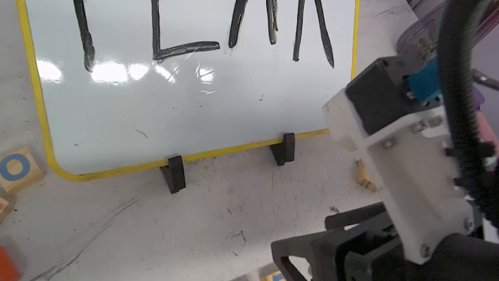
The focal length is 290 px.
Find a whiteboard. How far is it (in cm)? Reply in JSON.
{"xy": [135, 108], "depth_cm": 27.0}
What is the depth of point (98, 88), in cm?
25.4
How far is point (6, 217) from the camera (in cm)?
25.0
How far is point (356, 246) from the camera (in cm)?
15.4
